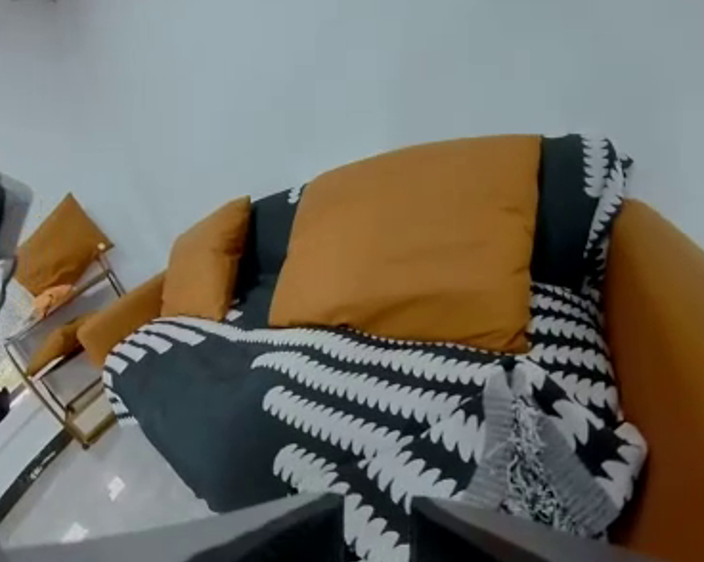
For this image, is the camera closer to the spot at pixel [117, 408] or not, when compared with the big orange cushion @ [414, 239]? no
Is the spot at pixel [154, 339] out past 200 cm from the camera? no
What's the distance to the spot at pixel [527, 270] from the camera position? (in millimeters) 374 mm
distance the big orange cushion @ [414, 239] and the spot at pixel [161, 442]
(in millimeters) 593 mm
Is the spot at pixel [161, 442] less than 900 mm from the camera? yes
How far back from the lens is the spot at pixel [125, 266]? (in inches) 61.8 in
